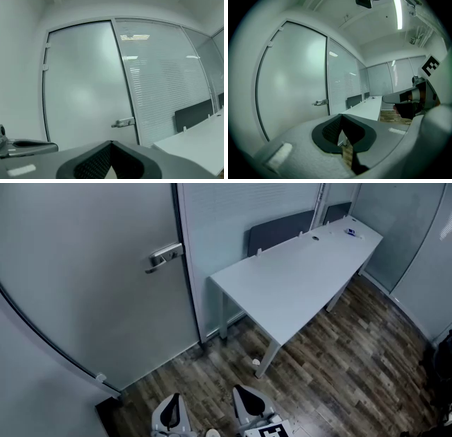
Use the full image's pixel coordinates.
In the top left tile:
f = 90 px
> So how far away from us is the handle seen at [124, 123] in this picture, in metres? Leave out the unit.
0.711
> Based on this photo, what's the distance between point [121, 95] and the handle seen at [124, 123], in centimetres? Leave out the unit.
25.6
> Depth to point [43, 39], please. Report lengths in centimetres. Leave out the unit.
91.3
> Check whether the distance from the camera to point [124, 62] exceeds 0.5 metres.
yep
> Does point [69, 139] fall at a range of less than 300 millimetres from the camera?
nope
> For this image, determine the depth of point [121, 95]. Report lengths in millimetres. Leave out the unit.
794
